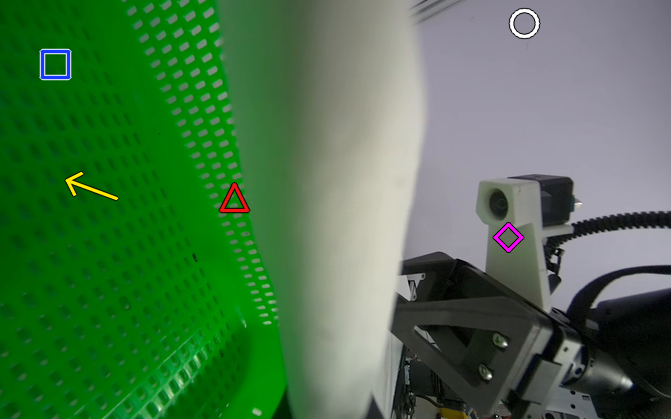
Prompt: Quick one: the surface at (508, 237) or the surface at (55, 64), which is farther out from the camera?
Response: the surface at (508, 237)

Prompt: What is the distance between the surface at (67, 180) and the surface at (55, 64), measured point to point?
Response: approx. 5.8 centimeters

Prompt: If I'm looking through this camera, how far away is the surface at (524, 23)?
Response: approx. 53.8 centimeters

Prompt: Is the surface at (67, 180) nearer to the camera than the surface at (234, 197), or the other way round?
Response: the surface at (67, 180)

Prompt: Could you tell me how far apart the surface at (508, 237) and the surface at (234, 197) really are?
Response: approx. 20.2 centimeters

